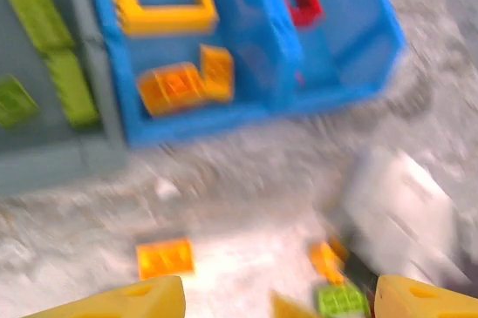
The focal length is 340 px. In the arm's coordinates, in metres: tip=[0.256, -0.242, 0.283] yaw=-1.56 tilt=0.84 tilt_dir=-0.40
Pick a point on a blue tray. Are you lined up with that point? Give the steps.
Blue tray: at (253, 109)
Where the gripper would land, going straight down: (164, 279)
Gap right in the image ≈ 0.065 m
Gap up in the image ≈ 0.165 m
Image right, in the arm's axes = (cos(yaw), sin(yaw)) = (cos(-1.56), sin(-1.56)) = (0.011, -1.000)
Image up, in the arm's axes = (-sin(yaw), cos(yaw)) = (1.000, 0.011)
Move = gap right * image right + gap up * image up = 0.065 * (0.011, -1.000) + 0.165 * (1.000, 0.011) = (0.166, -0.063) m
New position = tip + move = (0.256, -0.242) + (0.166, -0.063) = (0.422, -0.305) m
Distance to move = sqrt(0.166^2 + (-0.063)^2) = 0.178 m
Lined up (within 0.02 m)? 0.178 >= 0.02, so no
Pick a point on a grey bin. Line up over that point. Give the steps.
Grey bin: at (78, 144)
Where the gripper would land, going straight down: (164, 279)
Gap right in the image ≈ -0.083 m
Gap up in the image ≈ 0.103 m
Image right, in the arm's axes = (cos(yaw), sin(yaw)) = (cos(-1.56), sin(-1.56)) = (0.011, -1.000)
Image up, in the arm's axes = (-sin(yaw), cos(yaw)) = (1.000, 0.011)
Move = gap right * image right + gap up * image up = -0.083 * (0.011, -1.000) + 0.103 * (1.000, 0.011) = (0.102, 0.084) m
New position = tip + move = (0.256, -0.242) + (0.102, 0.084) = (0.358, -0.158) m
Distance to move = sqrt(0.102^2 + 0.084^2) = 0.132 m
Lined up to begin with (within 0.02 m)? 0.132 >= 0.02, so no
